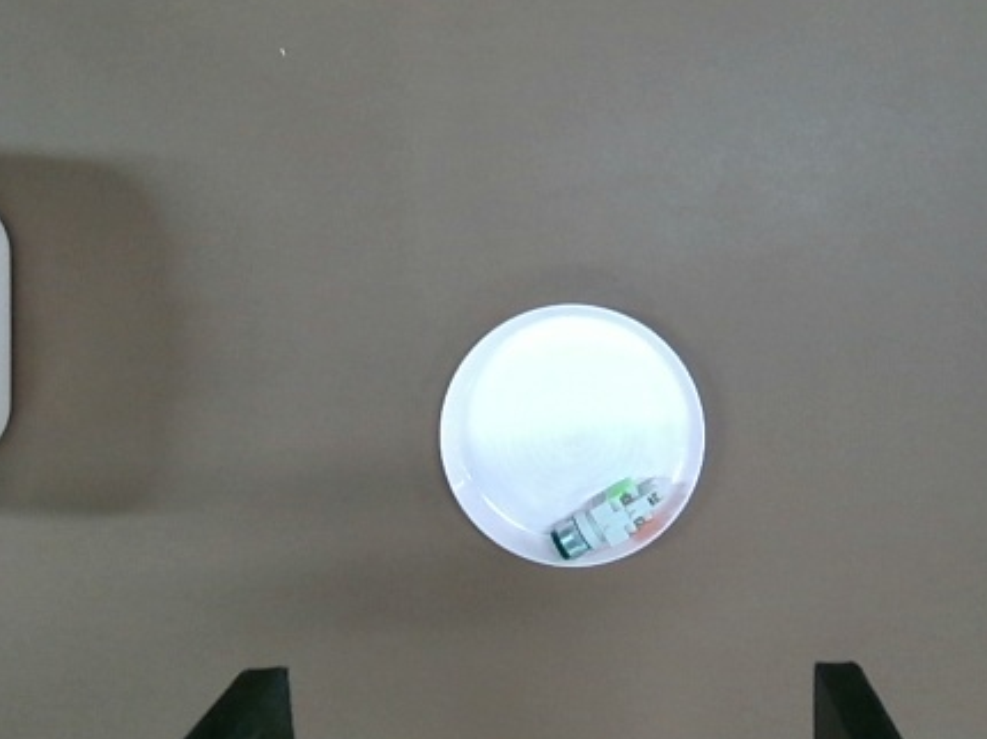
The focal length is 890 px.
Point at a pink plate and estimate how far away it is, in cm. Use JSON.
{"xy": [538, 402], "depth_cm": 63.3}
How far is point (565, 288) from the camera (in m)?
0.629
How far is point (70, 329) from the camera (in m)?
0.632
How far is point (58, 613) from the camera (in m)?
0.648
